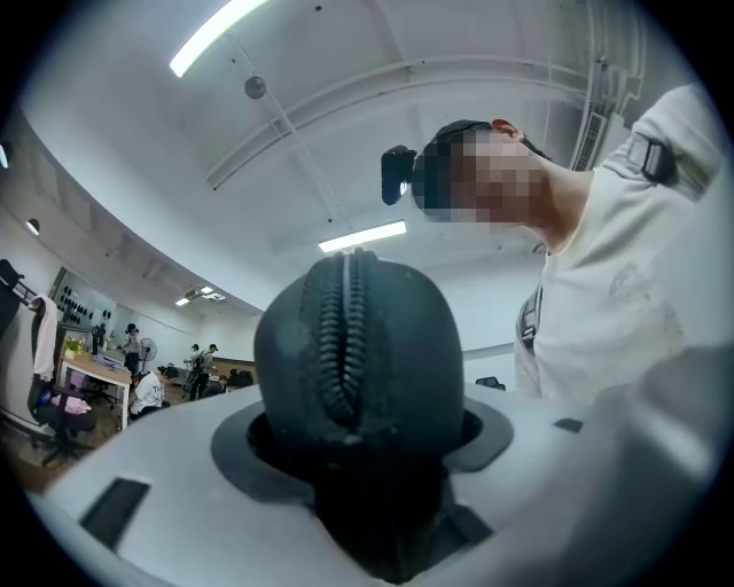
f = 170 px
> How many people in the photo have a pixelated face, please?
One person has a pixelated face.
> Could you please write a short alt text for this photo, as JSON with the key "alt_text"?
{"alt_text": "Fisheye view of a dark, rounded object with a ridged strip down its middle, with a person in a pale top leaning in and a white-ceilinged room behind."}
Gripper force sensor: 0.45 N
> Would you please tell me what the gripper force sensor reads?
It reads 0.45 N.
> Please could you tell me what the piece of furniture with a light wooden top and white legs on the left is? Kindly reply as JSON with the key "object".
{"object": "table"}
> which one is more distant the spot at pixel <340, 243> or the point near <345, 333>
the spot at pixel <340, 243>
